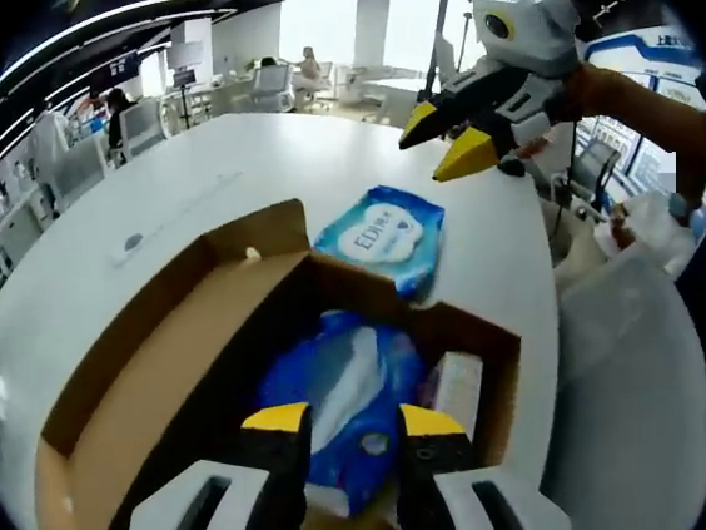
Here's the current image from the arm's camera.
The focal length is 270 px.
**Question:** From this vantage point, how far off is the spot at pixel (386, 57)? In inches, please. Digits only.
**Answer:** 125.2

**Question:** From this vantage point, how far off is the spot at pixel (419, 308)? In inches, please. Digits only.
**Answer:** 6.4

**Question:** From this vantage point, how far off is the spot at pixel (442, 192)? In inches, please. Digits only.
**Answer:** 17.3

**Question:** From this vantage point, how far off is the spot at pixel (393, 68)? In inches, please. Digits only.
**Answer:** 126.4

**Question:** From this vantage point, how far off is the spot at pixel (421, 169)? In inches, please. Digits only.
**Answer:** 19.7

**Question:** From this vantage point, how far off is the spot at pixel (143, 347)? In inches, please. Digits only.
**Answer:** 7.2

